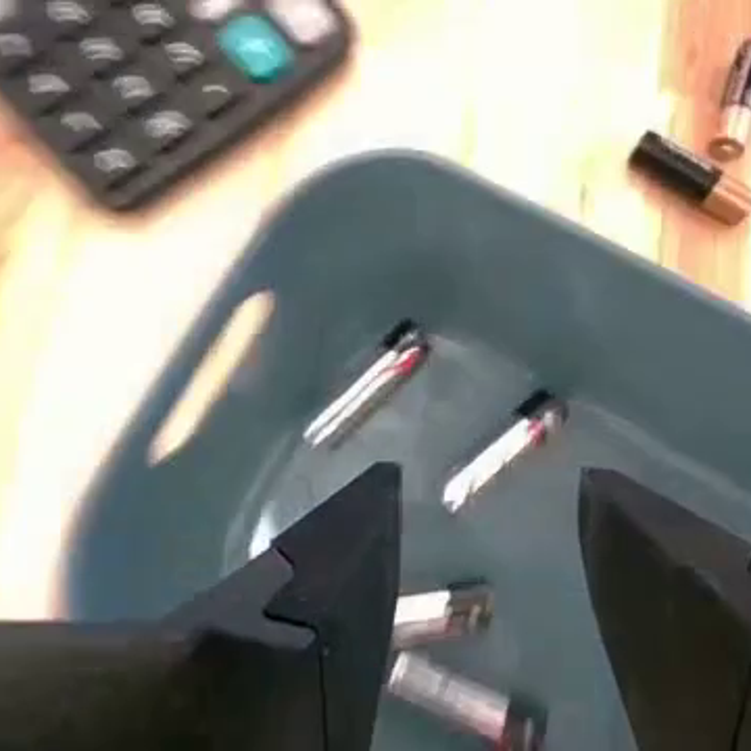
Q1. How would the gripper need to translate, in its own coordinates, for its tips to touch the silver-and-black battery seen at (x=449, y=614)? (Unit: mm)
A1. left by 6 millimetres; down by 82 millimetres; forward by 73 millimetres

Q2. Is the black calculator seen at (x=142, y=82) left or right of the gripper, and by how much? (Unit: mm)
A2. left by 112 millimetres

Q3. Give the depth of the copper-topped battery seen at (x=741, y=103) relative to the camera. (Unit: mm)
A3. approx. 260 millimetres

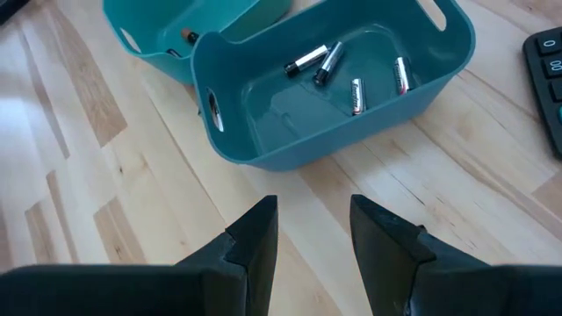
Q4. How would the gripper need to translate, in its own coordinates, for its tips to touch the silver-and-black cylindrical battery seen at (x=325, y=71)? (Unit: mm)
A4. right by 31 millimetres; up by 39 millimetres; forward by 204 millimetres

